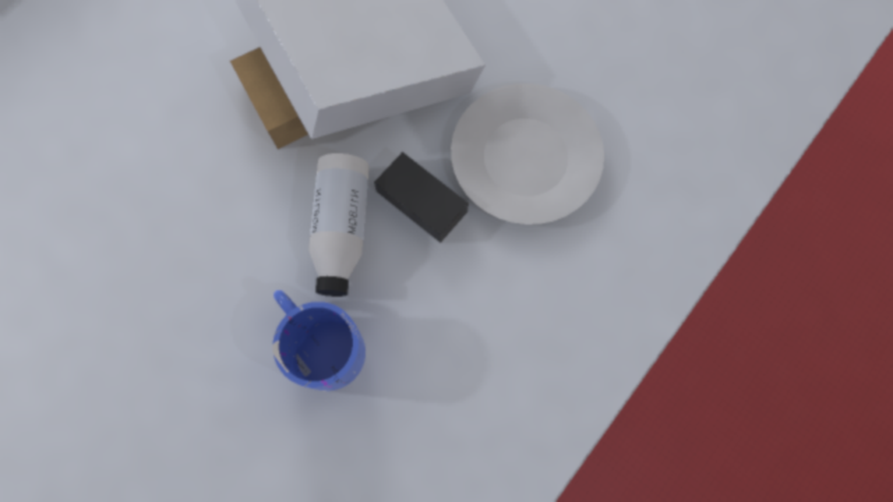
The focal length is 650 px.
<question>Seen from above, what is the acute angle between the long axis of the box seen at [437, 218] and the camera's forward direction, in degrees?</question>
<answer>about 51°</answer>
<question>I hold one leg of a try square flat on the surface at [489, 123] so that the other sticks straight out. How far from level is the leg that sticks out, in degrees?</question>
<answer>about 65°</answer>
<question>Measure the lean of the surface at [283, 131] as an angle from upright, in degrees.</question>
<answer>about 1°</answer>
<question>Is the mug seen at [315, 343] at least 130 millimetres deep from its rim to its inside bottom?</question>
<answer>no</answer>
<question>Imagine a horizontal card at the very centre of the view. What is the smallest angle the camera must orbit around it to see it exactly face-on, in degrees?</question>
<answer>about 16°</answer>
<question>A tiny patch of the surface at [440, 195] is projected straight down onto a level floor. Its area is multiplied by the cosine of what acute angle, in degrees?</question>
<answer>about 0°</answer>
